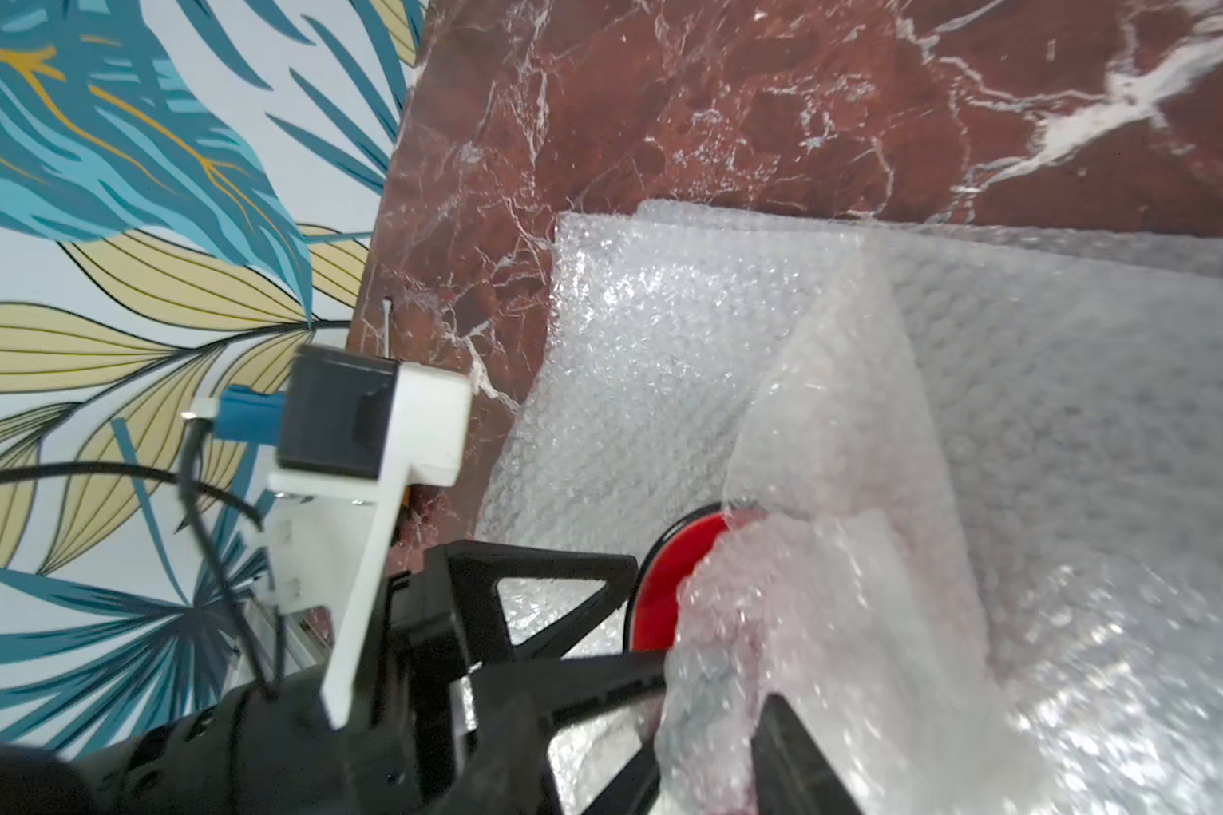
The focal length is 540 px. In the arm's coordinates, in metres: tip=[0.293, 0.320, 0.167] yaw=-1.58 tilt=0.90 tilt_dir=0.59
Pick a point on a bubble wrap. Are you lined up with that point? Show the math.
Bubble wrap: pixel (1179, 425)
Spot straight below the gripper: (864, 633)
Gap right in the image ≈ 0.101 m
Gap up in the image ≈ 0.065 m
Image right, in the arm's axes = (cos(yaw), sin(yaw)) = (cos(-1.58), sin(-1.58)) = (-0.009, -1.000)
Image up, in the arm's axes = (-sin(yaw), cos(yaw)) = (1.000, -0.009)
Move = gap right · image right + gap up · image up = 0.101 · (-0.009, -1.000) + 0.065 · (1.000, -0.009) = (0.064, -0.102) m
Target = tip + move = (0.293, 0.320) + (0.064, -0.102) = (0.357, 0.218) m
Distance to move = √(0.064² + (-0.102)²) = 0.120 m
Lined up (within 0.02 m)? 0.120 ≥ 0.02, so no
